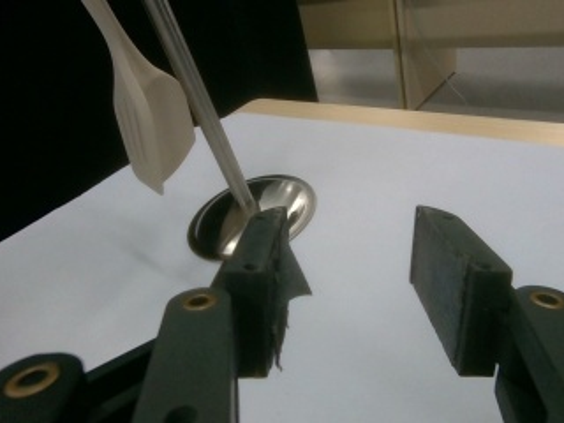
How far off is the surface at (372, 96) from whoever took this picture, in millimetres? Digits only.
2148
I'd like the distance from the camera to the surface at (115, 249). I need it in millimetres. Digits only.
447
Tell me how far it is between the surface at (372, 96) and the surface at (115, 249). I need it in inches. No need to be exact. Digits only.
78
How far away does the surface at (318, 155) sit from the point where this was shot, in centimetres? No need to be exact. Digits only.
49
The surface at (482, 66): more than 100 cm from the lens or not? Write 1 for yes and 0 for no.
1
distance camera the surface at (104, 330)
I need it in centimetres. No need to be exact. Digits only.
35
